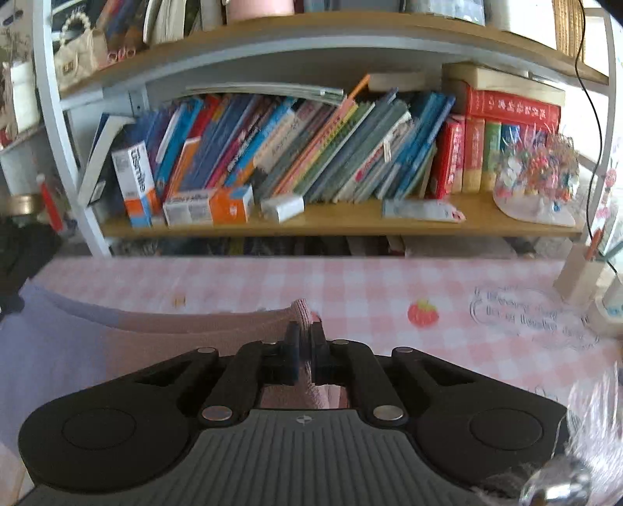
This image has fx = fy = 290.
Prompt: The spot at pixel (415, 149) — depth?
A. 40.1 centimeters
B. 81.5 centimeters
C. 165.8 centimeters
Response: A. 40.1 centimeters

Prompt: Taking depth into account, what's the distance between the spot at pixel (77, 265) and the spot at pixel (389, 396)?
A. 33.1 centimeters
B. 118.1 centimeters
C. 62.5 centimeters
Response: C. 62.5 centimeters

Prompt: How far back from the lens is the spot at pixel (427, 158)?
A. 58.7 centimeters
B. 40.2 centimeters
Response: B. 40.2 centimeters

